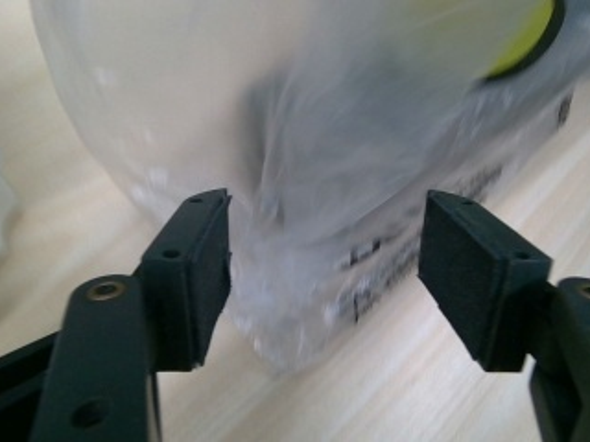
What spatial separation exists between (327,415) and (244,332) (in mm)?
45

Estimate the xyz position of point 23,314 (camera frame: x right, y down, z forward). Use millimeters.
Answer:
(-106, 36, 157)

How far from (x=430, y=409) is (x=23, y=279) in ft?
0.565

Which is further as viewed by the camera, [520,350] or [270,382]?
[270,382]

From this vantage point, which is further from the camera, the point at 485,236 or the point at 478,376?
the point at 478,376

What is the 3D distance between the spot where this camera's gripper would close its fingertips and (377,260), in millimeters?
72

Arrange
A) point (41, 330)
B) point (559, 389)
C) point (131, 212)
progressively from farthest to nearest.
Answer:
point (131, 212) > point (41, 330) > point (559, 389)

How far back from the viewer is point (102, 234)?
0.567ft

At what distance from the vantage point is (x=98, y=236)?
17.2 centimetres

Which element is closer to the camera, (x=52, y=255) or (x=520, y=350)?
(x=520, y=350)

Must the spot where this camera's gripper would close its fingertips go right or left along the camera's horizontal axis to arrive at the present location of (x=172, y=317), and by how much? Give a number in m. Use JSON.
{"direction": "left", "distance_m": 0.034}

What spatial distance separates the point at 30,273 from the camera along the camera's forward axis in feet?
0.535

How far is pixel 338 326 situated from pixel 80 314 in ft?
0.391

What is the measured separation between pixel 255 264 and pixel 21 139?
0.125 m

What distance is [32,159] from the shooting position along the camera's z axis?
18.3 centimetres

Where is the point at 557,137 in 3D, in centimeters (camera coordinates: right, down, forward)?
(14.9, -4.8, 22.4)

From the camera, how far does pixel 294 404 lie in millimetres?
154

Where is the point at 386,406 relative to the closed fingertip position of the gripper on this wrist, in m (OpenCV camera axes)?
(0.025, 0.071, 0.046)

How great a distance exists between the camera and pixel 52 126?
0.191 meters

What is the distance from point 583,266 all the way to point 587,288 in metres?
0.150

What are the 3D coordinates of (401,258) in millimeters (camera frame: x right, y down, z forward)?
(48, 17, 181)

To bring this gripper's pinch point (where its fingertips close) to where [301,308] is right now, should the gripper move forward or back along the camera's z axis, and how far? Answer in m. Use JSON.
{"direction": "forward", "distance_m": 0.056}

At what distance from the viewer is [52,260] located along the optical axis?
0.166m

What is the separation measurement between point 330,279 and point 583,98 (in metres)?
0.199

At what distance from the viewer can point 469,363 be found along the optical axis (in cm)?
16.7

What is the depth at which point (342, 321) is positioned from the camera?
16.9cm

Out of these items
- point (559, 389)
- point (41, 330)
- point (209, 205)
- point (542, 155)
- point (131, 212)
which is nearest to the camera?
point (559, 389)
